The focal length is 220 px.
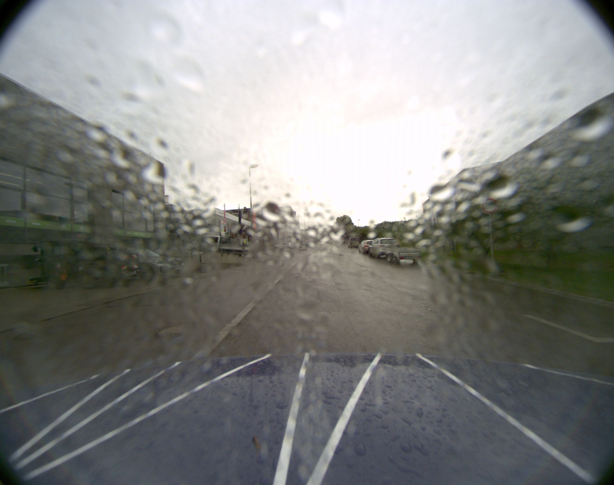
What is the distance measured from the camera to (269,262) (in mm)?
18676

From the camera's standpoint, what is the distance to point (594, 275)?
7.61 meters

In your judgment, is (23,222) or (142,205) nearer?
(23,222)

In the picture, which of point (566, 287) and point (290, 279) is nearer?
point (566, 287)

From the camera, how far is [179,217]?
2801 centimetres

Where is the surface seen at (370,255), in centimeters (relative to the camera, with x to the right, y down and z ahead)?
(589, 102, 2025)

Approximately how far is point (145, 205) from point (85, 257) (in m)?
9.46

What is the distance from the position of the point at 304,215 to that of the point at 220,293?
1394 inches

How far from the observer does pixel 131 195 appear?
15.0 m

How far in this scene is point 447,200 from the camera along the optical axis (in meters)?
32.7

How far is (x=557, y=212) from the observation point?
7.90m

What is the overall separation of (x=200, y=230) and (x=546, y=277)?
30551 mm

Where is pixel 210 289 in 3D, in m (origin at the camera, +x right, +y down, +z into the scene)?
(-3.74, 1.69, 8.24)

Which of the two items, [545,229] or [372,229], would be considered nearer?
[545,229]

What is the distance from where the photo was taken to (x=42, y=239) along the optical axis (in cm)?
1030

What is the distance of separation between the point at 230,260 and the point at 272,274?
7684 millimetres

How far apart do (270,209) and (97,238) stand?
40.3 m

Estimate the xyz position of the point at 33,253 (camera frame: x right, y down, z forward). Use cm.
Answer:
(-1073, 35, 843)

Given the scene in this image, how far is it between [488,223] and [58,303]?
16427mm

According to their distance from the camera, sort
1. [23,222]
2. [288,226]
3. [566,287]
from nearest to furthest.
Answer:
1. [566,287]
2. [23,222]
3. [288,226]

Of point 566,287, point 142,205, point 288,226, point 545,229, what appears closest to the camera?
point 566,287

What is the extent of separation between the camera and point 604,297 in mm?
5261

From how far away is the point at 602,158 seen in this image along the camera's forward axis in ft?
36.9
